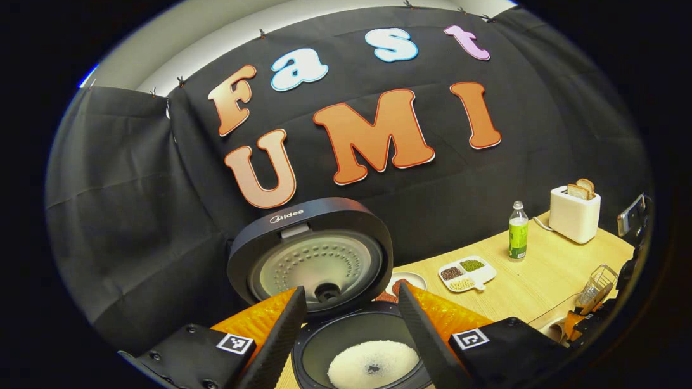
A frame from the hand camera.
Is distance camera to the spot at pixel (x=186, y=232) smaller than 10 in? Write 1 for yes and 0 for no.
0
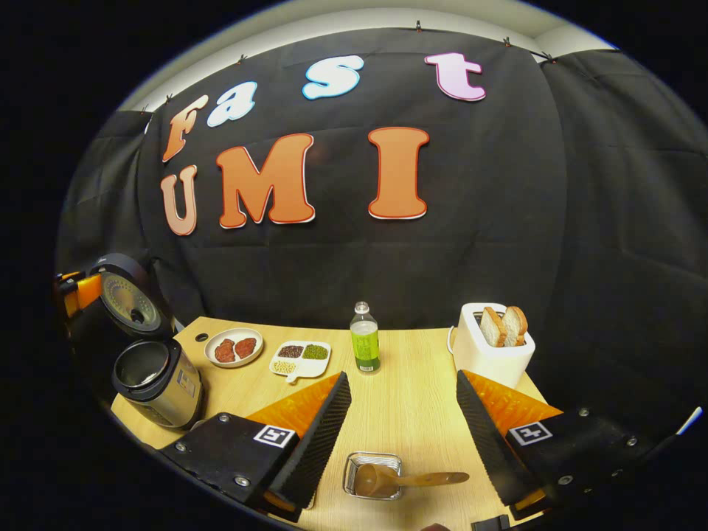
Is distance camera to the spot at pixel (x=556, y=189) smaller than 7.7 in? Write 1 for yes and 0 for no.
0
